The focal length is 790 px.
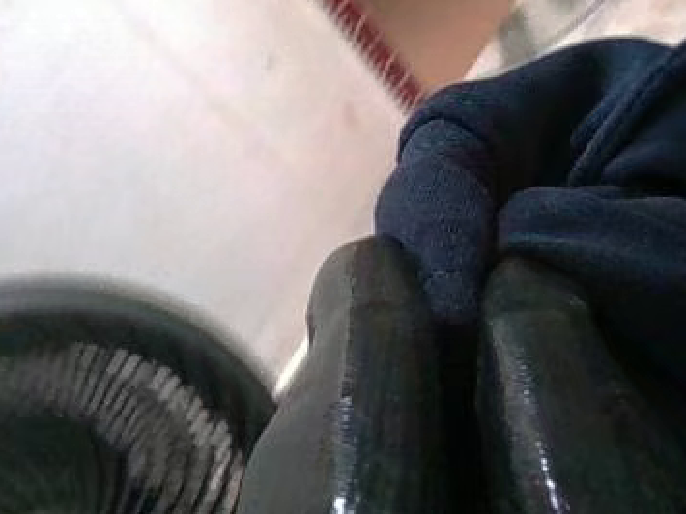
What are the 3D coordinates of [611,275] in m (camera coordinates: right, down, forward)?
(0.029, 0.002, 0.083)

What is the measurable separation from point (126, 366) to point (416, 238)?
332mm

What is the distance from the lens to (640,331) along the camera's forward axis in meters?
0.084

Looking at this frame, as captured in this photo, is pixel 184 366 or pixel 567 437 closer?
pixel 567 437

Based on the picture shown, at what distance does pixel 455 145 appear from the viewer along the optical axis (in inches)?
4.21

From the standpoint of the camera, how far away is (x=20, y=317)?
370 mm

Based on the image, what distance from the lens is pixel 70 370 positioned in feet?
1.265

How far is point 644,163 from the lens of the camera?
10.4 cm

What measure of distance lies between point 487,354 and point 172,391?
35.4 centimetres

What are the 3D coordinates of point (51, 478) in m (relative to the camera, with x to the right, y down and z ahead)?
(-0.135, 0.103, 0.380)

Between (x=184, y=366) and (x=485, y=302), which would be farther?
(x=184, y=366)

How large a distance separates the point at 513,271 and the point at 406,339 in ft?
0.058

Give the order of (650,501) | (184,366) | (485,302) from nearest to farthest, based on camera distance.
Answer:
(650,501), (485,302), (184,366)

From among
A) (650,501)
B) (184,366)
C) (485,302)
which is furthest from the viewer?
(184,366)

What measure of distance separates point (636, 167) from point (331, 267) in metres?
0.047

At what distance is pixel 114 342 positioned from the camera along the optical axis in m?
0.393

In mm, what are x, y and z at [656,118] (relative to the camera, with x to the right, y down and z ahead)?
(43, -19, 104)

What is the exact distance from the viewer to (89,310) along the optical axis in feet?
1.269

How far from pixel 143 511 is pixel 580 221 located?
35.3cm

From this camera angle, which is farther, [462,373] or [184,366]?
[184,366]

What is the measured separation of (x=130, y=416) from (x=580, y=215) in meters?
0.346

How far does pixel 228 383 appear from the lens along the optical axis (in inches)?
16.49

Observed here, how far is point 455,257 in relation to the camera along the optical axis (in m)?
0.087
